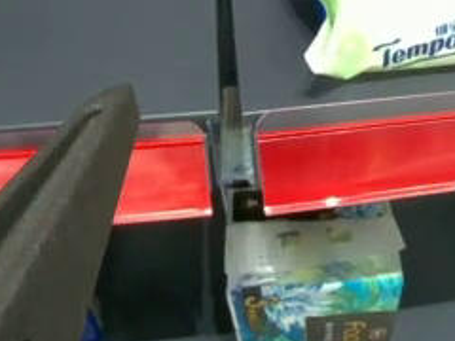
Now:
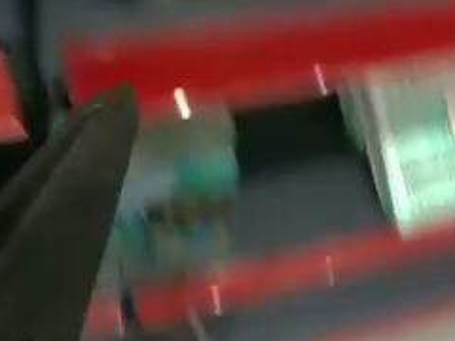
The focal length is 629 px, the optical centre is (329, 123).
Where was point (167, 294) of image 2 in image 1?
out of view
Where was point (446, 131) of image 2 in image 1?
out of view
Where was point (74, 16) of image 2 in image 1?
[267, 101]
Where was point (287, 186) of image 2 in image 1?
[449, 319]
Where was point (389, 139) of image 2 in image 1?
out of view
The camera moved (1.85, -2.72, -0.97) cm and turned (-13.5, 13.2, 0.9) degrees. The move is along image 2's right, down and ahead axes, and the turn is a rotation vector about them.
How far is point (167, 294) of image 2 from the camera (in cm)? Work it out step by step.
Match in image 1: out of view, so can't triangulate
Depth by eye ≈ 62.5 cm
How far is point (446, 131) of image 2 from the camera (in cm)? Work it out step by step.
Match in image 1: out of view, so can't triangulate
Depth by eye ≈ 71.1 cm
